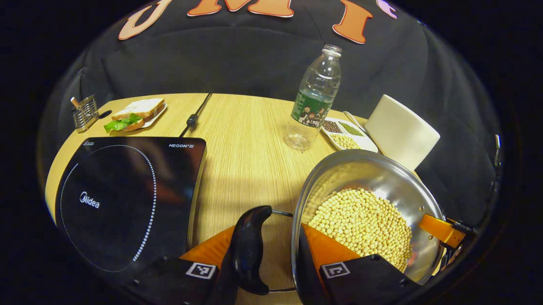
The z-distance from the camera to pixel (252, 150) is 255 mm.
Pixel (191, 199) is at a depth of 118 mm.
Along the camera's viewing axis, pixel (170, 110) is 309 mm out.
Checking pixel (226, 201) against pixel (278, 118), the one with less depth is pixel (226, 201).
